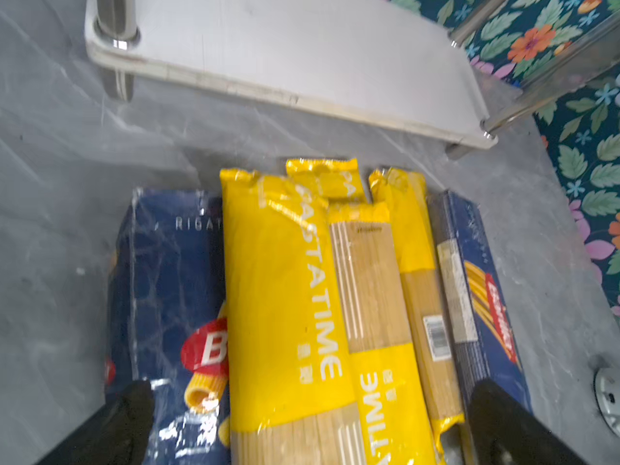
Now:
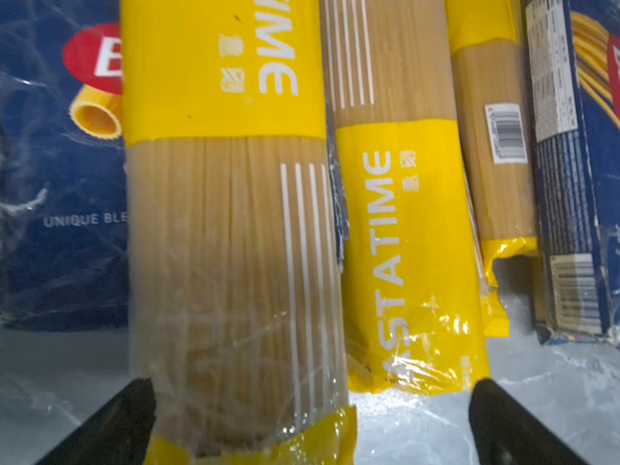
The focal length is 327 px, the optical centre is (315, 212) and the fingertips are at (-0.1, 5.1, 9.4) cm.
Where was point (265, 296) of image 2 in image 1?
out of view
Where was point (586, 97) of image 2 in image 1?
[479, 319]
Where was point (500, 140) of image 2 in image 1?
[434, 343]
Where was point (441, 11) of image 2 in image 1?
[395, 265]
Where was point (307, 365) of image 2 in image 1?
out of view
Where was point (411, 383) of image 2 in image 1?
out of view
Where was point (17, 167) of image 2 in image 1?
[151, 455]
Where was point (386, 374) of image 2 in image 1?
out of view
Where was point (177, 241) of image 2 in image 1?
out of view
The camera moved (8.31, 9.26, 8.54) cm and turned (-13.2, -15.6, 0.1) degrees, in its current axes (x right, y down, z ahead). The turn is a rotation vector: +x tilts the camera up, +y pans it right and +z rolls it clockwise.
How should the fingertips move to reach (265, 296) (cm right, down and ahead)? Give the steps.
Match in image 1: out of view, so can't triangulate
Depth by eye ≈ 11.6 cm
Right of the camera ≈ -1.8 cm
Down from the camera ≈ 2.8 cm
Offset = (right, down, depth) − fingertips = (-1.8, 2.8, 11.6) − (-0.1, 5.1, 9.4) = (-1.7, -2.3, 2.2) cm
Between the fingers? no
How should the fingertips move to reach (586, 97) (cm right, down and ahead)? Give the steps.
Match in image 1: (479, 319)
Lens distortion: small, but non-square pixels can throw off triangulation
Depth by eye ≈ 19.3 cm
Right of the camera ≈ 16.1 cm
Down from the camera ≈ -6.4 cm
Offset = (right, down, depth) − fingertips = (16.1, -6.4, 19.3) − (-0.1, 5.1, 9.4) = (16.2, -11.5, 9.9) cm
Between the fingers? no
